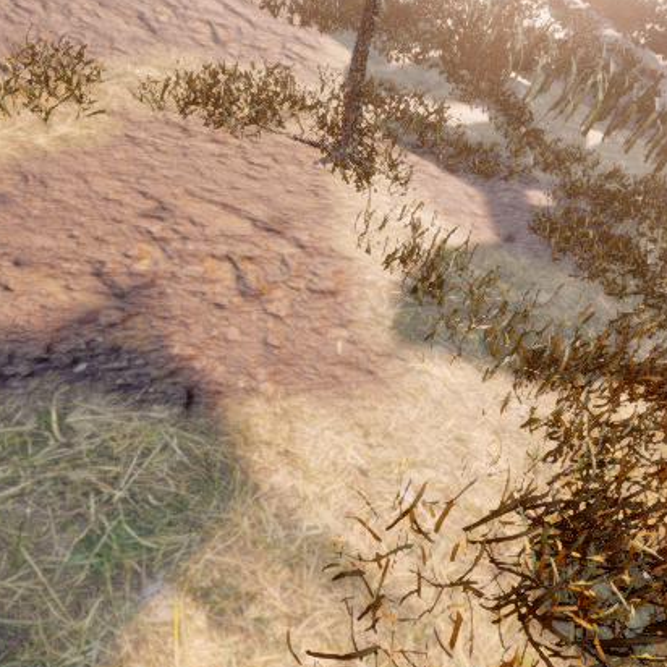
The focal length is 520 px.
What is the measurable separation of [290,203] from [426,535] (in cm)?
469

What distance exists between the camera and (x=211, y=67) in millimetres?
9246

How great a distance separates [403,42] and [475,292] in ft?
29.0

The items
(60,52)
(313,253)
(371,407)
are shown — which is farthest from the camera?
(60,52)

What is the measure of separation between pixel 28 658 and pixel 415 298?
4348 millimetres

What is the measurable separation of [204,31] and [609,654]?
1097cm

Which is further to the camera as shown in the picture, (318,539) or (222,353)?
(222,353)

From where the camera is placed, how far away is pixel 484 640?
9.69 ft

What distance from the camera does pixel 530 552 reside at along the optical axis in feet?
11.4

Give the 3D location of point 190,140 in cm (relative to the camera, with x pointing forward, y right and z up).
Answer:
(743, -205, 274)

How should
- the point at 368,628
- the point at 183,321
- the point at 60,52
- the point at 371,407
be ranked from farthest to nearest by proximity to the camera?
the point at 60,52 > the point at 183,321 > the point at 371,407 > the point at 368,628

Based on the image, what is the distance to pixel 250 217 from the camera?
20.2 ft

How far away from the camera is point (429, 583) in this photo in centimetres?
313

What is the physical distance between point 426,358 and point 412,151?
527 cm

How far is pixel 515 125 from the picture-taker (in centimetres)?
1075

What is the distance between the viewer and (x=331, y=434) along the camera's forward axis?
12.7ft

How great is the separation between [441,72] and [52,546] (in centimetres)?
1124

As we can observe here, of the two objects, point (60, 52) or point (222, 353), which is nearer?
point (222, 353)

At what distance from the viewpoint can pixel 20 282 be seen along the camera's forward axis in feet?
14.4

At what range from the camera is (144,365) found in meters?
3.99

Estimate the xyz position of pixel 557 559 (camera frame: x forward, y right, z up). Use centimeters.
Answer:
(319, 138, -140)

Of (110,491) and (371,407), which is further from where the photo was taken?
(371,407)

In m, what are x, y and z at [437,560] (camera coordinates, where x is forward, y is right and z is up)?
(3.27, 0.66, -1.45)
